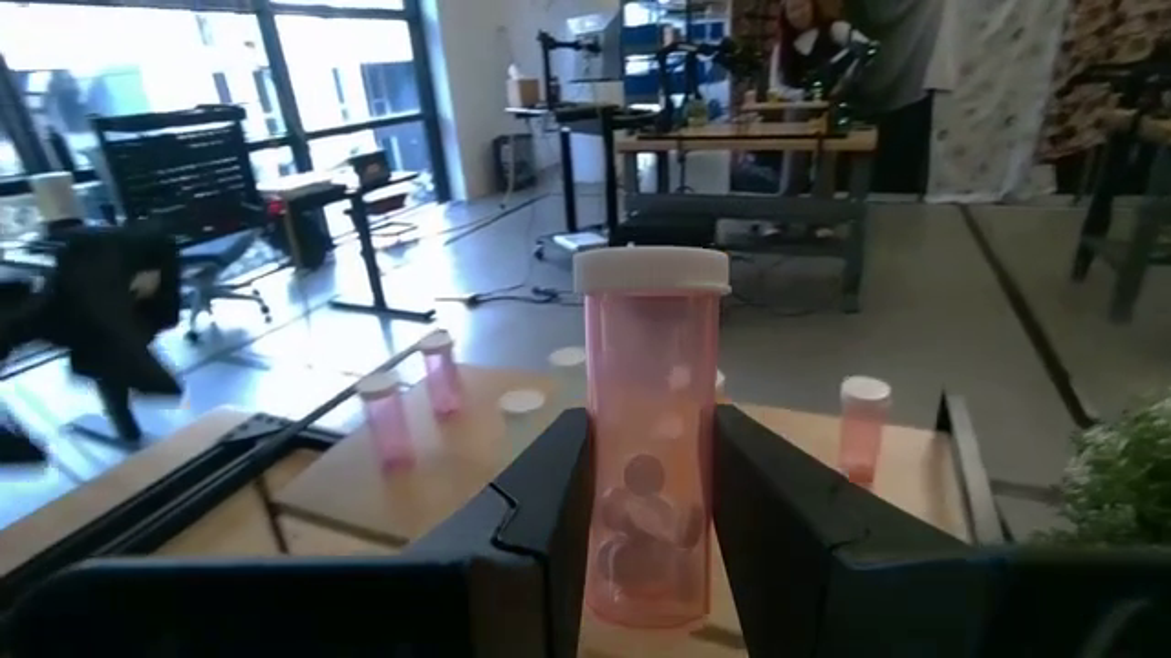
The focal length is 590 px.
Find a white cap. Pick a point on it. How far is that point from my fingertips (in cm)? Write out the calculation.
Where the fingertips would meet: at (655, 430), depth ≈ 10.9 cm
White cap: at (619, 267), depth ≈ 9.3 cm
Ahead = object depth - fingertip depth = 9.3 - 10.9 = -1.6 cm
Right of the fingertips ≈ -0.7 cm
Down from the fingertips ≈ -2.8 cm
Distance = sqrt(ahead^2 + right^2 + down^2) = sqrt((-1.6)^2 + (-0.7)^2 + (-2.8)^2) = 3.3 cm
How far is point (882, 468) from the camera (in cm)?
36.5
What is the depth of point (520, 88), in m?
3.474
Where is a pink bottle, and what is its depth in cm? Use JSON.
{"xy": [652, 289], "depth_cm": 9.3}
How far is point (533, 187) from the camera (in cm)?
586.4
